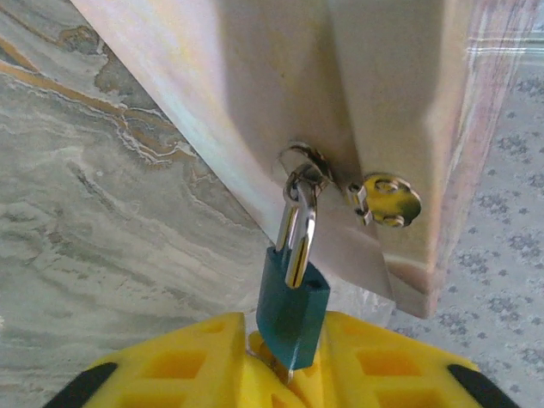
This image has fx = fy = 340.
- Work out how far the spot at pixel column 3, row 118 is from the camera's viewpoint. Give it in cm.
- Around 7.7 centimeters.
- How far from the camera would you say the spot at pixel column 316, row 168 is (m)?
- Around 0.080 meters.
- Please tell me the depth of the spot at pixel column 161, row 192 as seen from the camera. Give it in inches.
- Around 4.7 inches.
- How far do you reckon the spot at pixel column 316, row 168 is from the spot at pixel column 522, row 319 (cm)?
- Around 65.9 centimeters.
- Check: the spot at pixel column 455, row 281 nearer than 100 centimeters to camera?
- Yes.
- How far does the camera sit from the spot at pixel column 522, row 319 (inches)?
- Around 21.8 inches.
